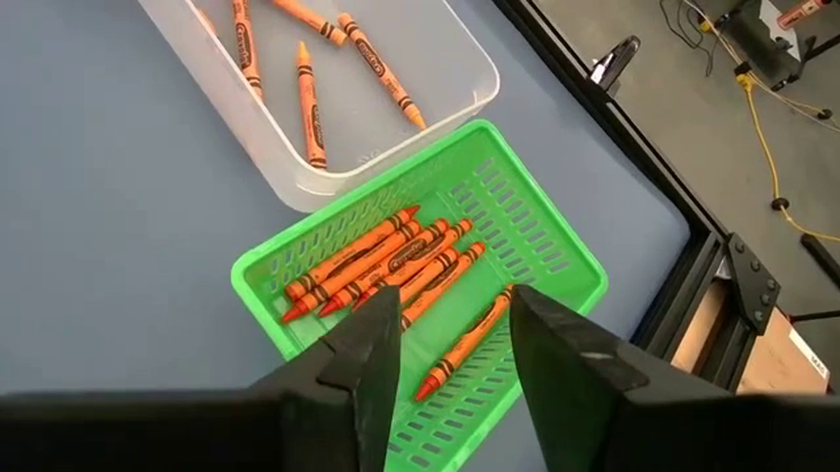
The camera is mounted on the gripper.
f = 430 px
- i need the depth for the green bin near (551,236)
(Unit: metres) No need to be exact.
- The green bin near (551,236) sits about 0.23 meters away.
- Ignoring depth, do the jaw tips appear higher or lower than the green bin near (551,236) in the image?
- In the image, the jaw tips appear lower than the green bin near (551,236).
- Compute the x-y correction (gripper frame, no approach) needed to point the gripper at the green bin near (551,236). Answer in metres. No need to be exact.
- The alignment correction needed for the green bin near (551,236) in the gripper frame is 0.06 meters to the right and 0.03 meters down.
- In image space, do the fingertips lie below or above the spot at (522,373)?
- In the shot, the fingertips are above the spot at (522,373).
